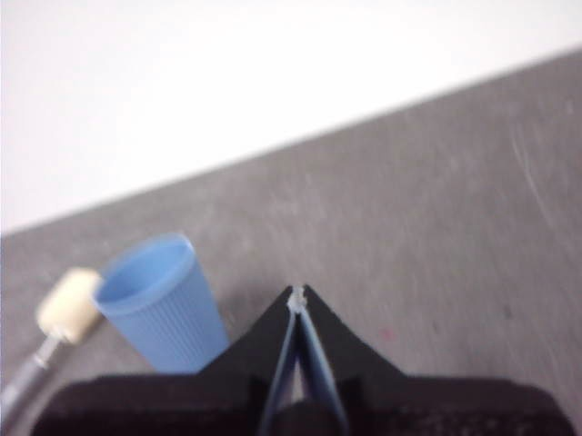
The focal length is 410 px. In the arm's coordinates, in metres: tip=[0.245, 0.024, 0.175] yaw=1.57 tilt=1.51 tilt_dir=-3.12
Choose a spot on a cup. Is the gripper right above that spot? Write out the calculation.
Cup: at (165, 304)
Going straight down, the gripper lands: below the picture
Gap right in the picture ≈ -0.118 m
Gap up in the picture ≈ 0.126 m
Picture right, in the arm's axes = (cos(yaw), sin(yaw)) = (cos(1.57), sin(1.57)) = (0.001, 1.000)
Picture up, in the arm's axes = (-sin(yaw), cos(yaw)) = (-1.000, 0.001)
Move = gap right × picture right + gap up × picture up = -0.118 × (0.001, 1.000) + 0.126 × (-1.000, 0.001) = (-0.126, -0.118) m
New position = tip + move = (0.245, 0.024) + (-0.126, -0.118) = (0.119, -0.094) m
Distance to move = √((-0.126)² + (-0.118)²) = 0.173 m
Lined up (within 0.02 m)? 0.173 ≥ 0.02, so no
